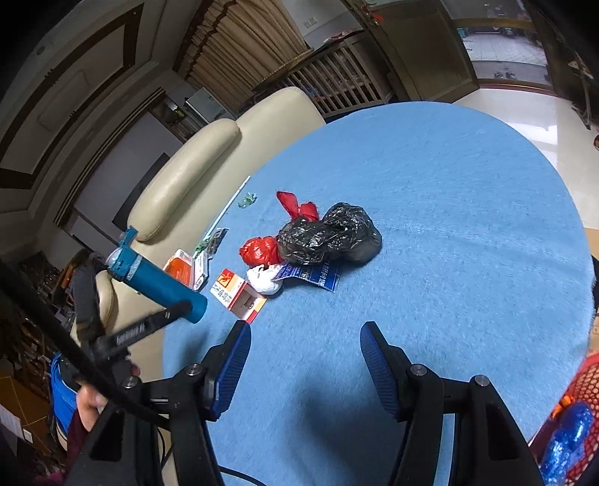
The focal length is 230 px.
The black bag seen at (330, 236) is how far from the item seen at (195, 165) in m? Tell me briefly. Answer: About 0.624 metres.
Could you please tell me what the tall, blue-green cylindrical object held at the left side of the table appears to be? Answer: A water bottle
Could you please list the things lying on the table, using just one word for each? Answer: Bags, box, packets
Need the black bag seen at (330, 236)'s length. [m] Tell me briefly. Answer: Best guess, 0.116 metres.
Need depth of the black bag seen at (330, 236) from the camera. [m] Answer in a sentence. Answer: It's 0.235 metres away.
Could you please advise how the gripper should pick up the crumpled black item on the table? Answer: Pinch a gathered fold of the thin plastic gently and lift slowly so that it doesn't tear.
